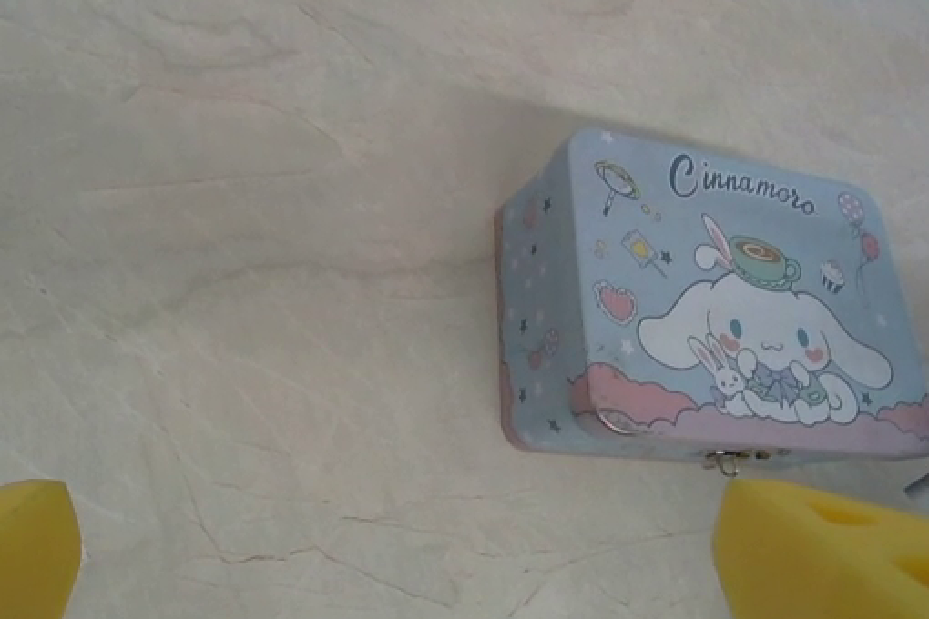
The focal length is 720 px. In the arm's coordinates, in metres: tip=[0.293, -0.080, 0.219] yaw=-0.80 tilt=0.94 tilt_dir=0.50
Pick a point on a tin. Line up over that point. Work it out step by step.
Tin: at (711, 303)
Going straight down, the gripper lands at: (210, 563)
Error right in the image ≈ 0.180 m
Error up in the image ≈ 0.094 m
Image right, in the arm's axes = (cos(yaw), sin(yaw)) = (cos(-0.80), sin(-0.80)) = (0.697, -0.717)
Image up, in the arm's axes = (-sin(yaw), cos(yaw)) = (0.717, 0.697)
Move = error right × image right + error up × image up = 0.180 × (0.697, -0.717) + 0.094 × (0.717, 0.697) = (0.193, -0.064) m
Goal = tip + move = (0.293, -0.080) + (0.193, -0.064) = (0.486, -0.144) m
Distance to move = √(0.193² + (-0.064)²) = 0.203 m
Lined up to begin with (within 0.02 m)? 0.203 ≥ 0.02, so no
